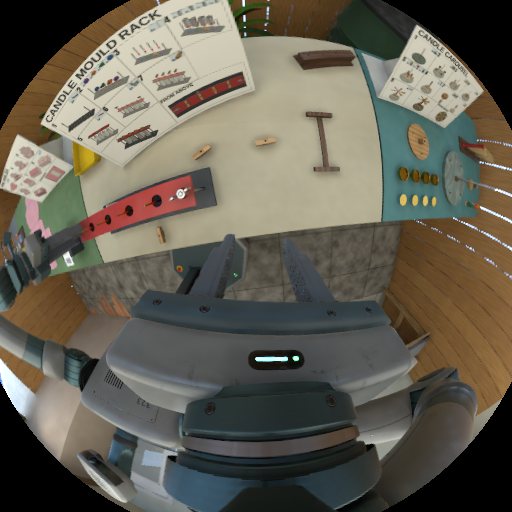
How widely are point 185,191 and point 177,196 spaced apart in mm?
23

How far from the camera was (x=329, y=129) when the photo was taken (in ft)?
1.080

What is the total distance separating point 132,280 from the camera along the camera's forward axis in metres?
1.493

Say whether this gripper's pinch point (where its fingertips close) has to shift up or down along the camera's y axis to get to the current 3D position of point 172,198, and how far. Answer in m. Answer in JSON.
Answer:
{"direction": "up", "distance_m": 0.080}

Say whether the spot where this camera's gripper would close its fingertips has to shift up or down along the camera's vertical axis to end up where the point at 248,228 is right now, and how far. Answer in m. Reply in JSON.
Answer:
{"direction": "up", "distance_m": 0.059}

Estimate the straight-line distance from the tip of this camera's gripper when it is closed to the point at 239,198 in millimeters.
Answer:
247

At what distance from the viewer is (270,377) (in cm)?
4.4

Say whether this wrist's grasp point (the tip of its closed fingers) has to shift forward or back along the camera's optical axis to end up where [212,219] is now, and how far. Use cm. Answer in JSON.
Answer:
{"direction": "forward", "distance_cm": 22.6}

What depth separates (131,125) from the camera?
0.242 m

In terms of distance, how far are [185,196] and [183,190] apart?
2.0cm

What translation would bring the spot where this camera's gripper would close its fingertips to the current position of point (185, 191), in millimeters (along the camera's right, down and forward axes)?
(-116, -89, 36)

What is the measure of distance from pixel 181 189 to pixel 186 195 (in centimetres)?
1.4

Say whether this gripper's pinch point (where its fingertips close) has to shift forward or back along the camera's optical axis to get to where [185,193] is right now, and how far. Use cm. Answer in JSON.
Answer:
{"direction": "forward", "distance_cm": 4.8}

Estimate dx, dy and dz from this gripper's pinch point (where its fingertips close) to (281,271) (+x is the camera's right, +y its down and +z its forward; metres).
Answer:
(0.215, 0.146, 1.247)

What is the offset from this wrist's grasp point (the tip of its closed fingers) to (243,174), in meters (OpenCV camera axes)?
(-0.034, -0.186, 0.178)

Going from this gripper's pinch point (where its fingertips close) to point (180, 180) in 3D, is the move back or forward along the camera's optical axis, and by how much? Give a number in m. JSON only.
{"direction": "forward", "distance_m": 0.052}

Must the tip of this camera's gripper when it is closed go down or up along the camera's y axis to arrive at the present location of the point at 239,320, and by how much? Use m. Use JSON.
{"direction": "down", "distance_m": 0.040}

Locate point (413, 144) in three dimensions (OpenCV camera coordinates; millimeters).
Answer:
(520, -368, 305)

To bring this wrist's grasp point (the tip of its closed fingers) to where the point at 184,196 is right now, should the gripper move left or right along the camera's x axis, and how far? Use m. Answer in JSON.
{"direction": "left", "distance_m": 0.123}

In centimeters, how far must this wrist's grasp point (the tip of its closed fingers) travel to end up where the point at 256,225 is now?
24.5
